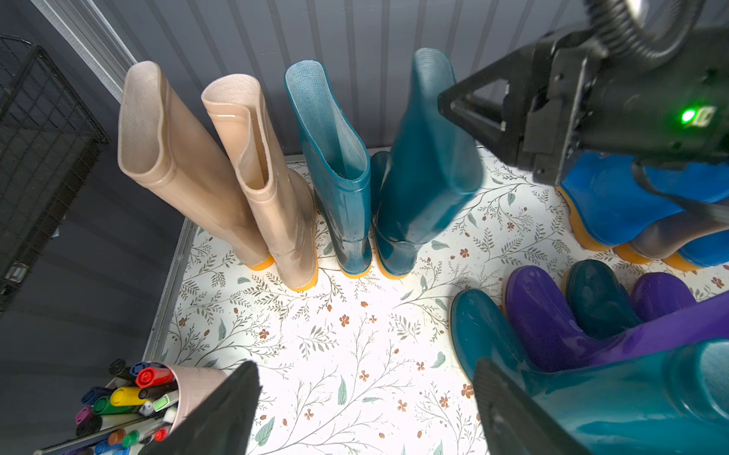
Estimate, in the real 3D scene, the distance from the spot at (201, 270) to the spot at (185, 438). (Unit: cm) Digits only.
46.5
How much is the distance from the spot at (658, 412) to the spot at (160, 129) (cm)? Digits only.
41.1
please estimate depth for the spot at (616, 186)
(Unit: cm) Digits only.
38.2
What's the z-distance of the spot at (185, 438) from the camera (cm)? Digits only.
6.1
